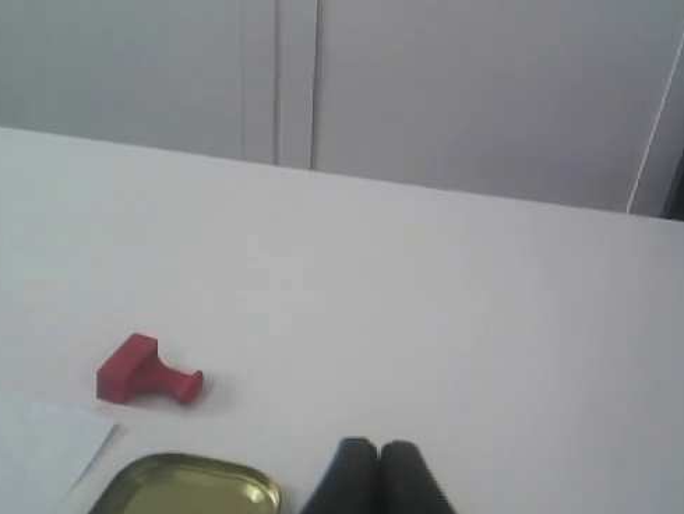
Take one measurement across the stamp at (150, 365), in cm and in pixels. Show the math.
Real size ≈ 3.5 cm
Endpoints: (150, 393), (151, 336)
Size in the image = √((151 - 150)² + (393 - 336)²) = 57 px
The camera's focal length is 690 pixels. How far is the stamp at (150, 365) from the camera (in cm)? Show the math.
Depth = focal length × real size / size in the image = 690 × 3.5 / 57 = 42.4 cm
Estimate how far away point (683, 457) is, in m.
0.407
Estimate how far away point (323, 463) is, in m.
0.384
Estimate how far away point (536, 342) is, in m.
0.496
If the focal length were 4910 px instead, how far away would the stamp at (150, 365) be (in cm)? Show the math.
Depth = focal length × real size / size in the image = 4910 × 3.5 / 57 = 301.5 cm
